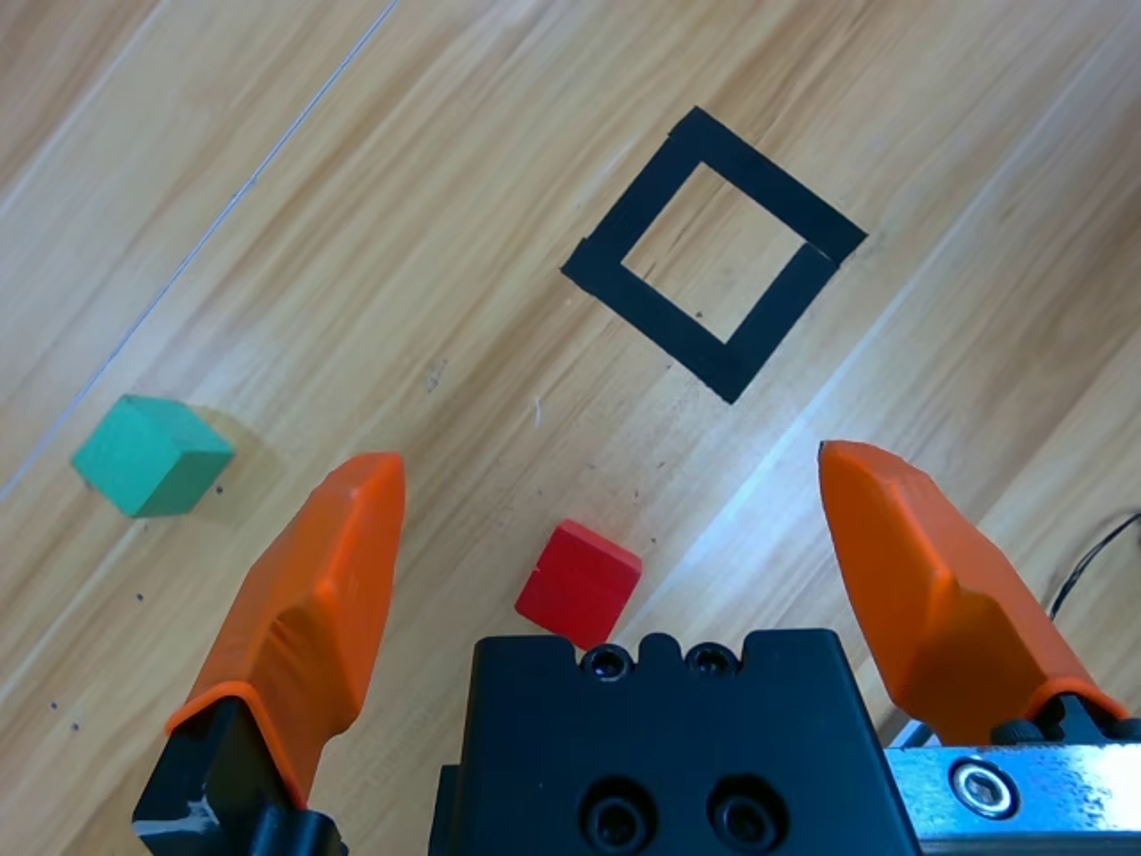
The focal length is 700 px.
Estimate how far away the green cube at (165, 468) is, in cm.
30.7
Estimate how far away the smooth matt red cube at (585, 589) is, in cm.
28.6
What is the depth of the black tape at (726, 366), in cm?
33.0
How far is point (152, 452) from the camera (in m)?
0.306
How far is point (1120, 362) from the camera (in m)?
0.310
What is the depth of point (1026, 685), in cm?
8.4
